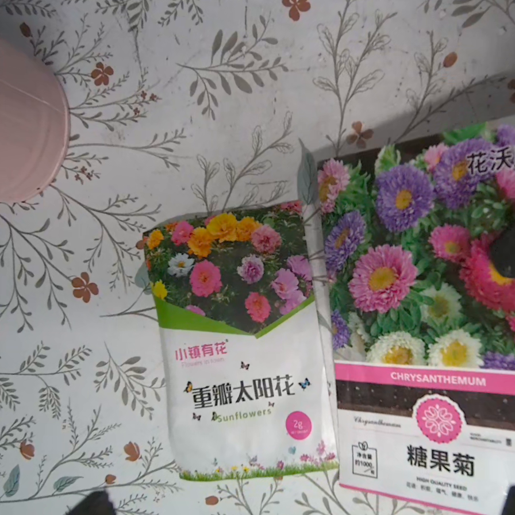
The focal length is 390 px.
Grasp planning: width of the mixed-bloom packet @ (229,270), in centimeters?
9.7 cm.
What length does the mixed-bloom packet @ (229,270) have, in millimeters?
149 mm.
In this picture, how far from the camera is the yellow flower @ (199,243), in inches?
9.0 in.
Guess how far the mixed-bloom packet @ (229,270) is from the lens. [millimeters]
229 mm.
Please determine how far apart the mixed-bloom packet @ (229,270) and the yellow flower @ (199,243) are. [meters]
0.023 m.
